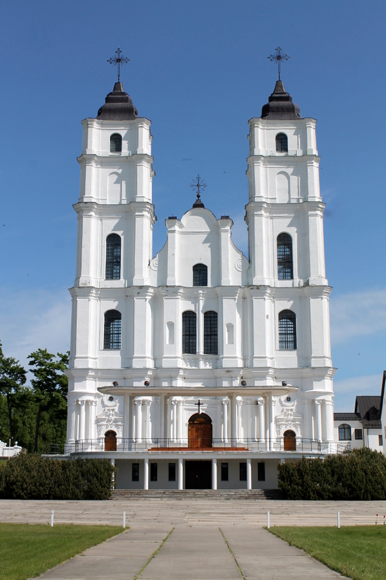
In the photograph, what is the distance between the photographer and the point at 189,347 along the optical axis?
165 feet

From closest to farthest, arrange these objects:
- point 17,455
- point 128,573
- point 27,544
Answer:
point 128,573
point 27,544
point 17,455

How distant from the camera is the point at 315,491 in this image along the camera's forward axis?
115ft

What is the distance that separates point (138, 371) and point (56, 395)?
19668 millimetres

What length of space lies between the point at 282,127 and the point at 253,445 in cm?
2489

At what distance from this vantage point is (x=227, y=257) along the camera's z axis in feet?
169

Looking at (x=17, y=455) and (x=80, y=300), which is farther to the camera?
(x=80, y=300)

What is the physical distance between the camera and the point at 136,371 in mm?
48408

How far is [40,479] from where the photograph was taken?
3574 centimetres

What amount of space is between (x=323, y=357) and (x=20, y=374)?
1298 inches

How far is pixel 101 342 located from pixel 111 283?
4.42 meters

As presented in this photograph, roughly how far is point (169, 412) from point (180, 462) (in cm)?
662

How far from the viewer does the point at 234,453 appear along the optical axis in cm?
4077

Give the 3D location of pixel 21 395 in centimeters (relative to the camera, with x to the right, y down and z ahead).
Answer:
(-1693, 1045, 6819)

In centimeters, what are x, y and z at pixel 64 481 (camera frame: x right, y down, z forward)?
(-665, 987, 3568)

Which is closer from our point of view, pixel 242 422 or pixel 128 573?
pixel 128 573

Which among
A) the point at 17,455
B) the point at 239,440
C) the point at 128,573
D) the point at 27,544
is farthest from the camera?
the point at 239,440

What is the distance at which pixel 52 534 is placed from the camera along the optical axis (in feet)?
64.1

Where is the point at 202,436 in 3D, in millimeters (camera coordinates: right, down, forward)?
(676, 10210, 48121)

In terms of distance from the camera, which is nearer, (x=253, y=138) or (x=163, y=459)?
(x=163, y=459)

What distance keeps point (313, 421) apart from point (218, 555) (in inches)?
1322

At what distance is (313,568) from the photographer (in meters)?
13.1

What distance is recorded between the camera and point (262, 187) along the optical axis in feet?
173
